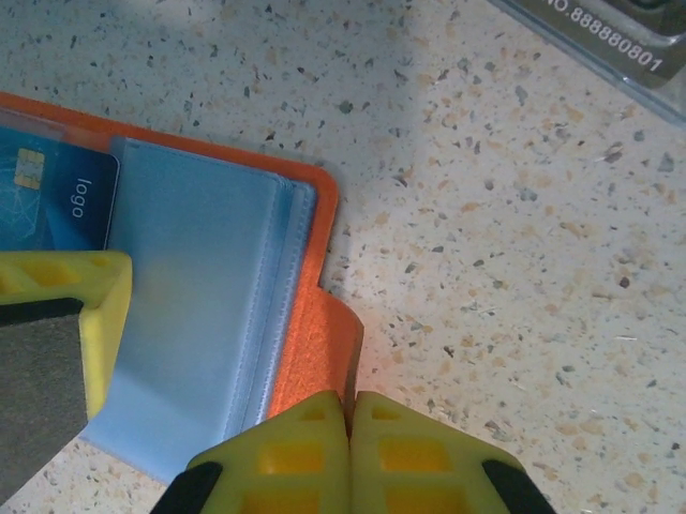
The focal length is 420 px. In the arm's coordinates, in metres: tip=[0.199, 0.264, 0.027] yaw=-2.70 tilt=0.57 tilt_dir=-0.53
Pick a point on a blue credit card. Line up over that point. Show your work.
Blue credit card: pixel (58, 186)
Going straight down, the gripper lands at: (373, 393)
Gap right in the picture: about -0.088 m
Gap up in the picture: about 0.057 m
Picture right, in the arm's axes = (cos(yaw), sin(yaw)) = (cos(-2.70), sin(-2.70)) = (-0.904, -0.427)
Picture up, in the arm's axes = (-sin(yaw), cos(yaw)) = (0.427, -0.904)
Move = gap right * picture right + gap up * picture up = -0.088 * (-0.904, -0.427) + 0.057 * (0.427, -0.904) = (0.104, -0.014) m
Goal = tip + move = (0.199, 0.264) + (0.104, -0.014) = (0.303, 0.250) m
Length of the move = sqrt(0.104^2 + (-0.014)^2) = 0.105 m
Lined up before moving (within 0.02 m)? 0.105 >= 0.02, so no
